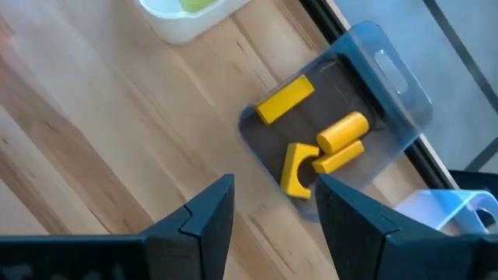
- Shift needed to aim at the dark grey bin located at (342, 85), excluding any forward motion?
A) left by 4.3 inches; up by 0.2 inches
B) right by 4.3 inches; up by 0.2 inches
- B
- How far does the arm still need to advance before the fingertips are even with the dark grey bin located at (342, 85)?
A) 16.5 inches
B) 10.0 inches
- B
